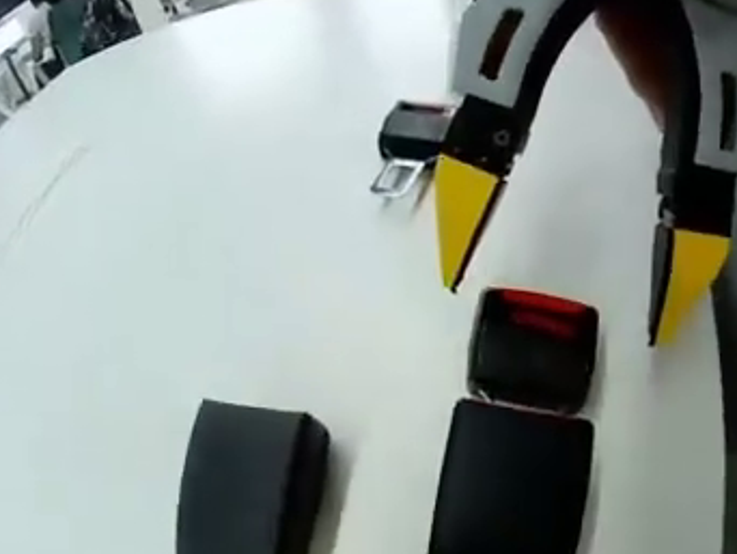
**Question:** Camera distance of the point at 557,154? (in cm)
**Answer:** 27.0

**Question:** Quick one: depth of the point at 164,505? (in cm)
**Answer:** 17.0

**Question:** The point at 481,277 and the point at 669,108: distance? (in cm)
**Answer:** 11.9

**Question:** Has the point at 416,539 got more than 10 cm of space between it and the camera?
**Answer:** Yes

